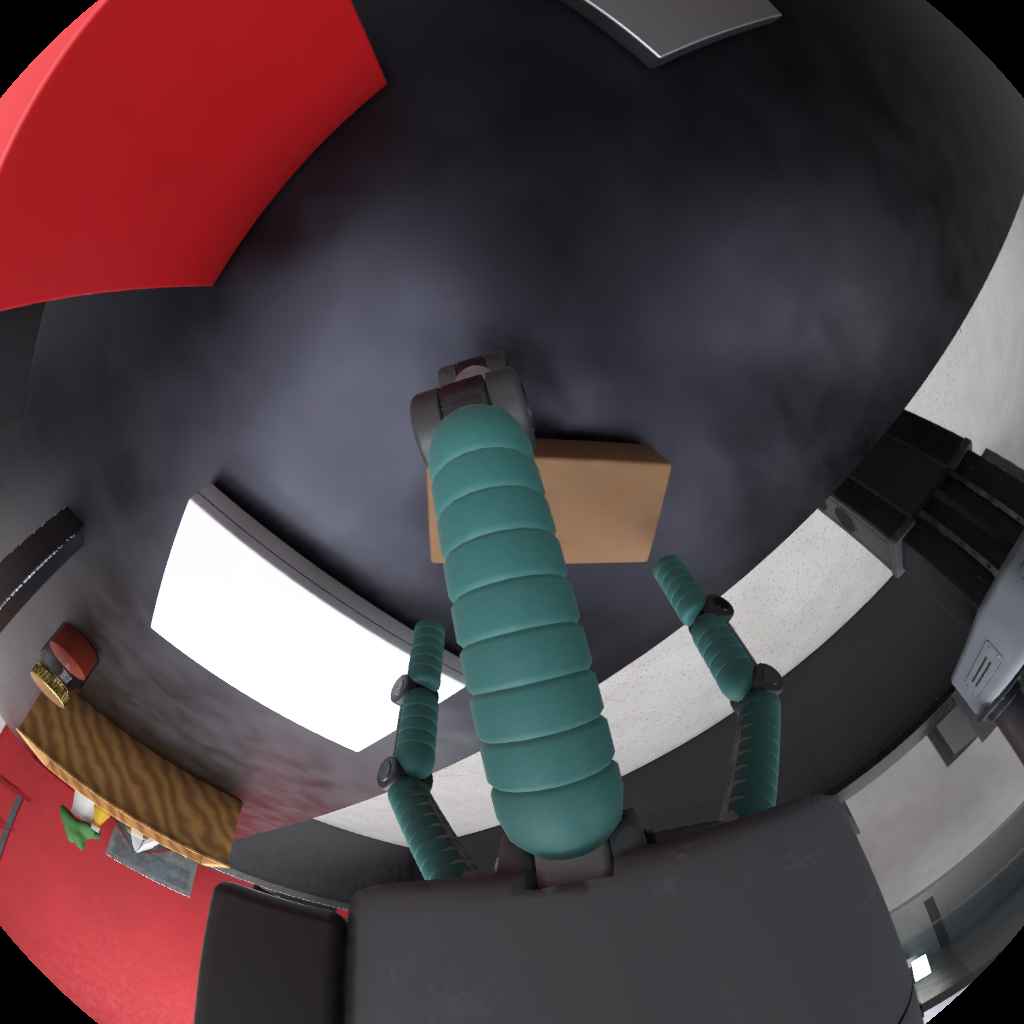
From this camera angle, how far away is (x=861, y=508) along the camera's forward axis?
0.479 m

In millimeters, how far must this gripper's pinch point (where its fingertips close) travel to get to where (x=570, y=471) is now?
38

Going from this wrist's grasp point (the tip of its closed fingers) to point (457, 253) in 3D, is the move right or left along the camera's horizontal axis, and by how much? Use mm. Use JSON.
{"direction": "left", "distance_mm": 34}

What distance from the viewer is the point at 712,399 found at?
20.1 cm

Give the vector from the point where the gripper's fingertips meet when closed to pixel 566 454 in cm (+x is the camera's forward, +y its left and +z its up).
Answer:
(0.9, -1.7, 4.0)

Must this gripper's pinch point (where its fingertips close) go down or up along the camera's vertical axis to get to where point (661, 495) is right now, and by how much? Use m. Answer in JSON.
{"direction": "up", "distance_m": 0.022}

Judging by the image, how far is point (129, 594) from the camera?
0.768 ft

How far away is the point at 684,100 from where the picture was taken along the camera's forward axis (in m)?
0.115

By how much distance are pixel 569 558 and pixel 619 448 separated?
0.208 feet

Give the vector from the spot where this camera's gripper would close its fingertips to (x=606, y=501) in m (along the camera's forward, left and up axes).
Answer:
(0.017, -0.038, 0.018)

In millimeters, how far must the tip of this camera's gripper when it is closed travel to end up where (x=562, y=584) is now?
129

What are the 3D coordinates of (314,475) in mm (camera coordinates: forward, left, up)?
(204, 111, 21)

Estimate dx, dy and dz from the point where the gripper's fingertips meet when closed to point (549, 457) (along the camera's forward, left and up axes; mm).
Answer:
(5, -9, 38)

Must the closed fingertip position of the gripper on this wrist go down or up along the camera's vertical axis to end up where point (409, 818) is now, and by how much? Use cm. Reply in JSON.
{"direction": "down", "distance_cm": 8.6}

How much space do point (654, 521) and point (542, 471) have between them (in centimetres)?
6.8

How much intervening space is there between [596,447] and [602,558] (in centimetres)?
5.9

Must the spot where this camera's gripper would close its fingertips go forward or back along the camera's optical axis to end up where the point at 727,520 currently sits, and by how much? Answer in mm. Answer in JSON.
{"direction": "forward", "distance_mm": 67}

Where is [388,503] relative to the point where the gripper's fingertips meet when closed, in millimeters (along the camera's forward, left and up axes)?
(41, 78, 18)

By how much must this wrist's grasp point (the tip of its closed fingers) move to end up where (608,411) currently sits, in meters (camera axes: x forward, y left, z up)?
(0.026, -0.043, 0.066)

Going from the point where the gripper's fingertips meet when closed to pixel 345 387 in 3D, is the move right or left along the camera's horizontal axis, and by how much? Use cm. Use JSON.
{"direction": "left", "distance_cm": 9.3}
